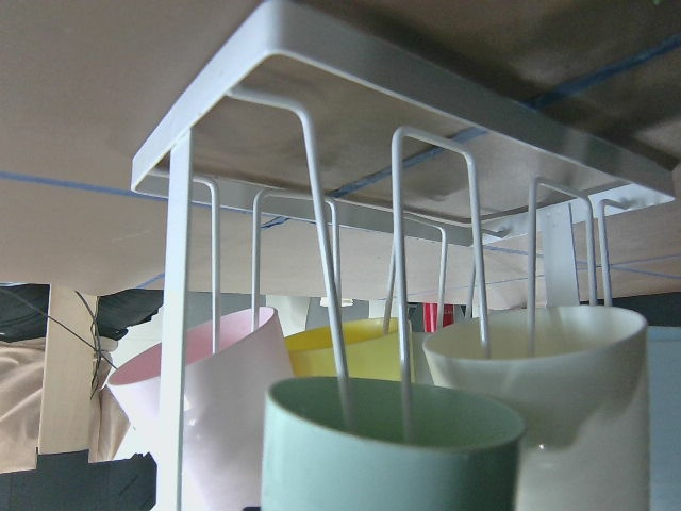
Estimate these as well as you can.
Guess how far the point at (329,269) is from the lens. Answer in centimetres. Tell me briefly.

Looks like 14.8 centimeters.

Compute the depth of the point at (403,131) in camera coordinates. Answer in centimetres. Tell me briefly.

Roughly 17.0 centimeters.

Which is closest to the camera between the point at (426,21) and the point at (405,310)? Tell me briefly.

Looks like the point at (426,21).

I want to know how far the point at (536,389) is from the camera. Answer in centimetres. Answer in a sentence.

The depth is 15.2 centimeters.

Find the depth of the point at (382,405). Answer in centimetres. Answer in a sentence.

The camera is 16.0 centimeters from the point at (382,405).

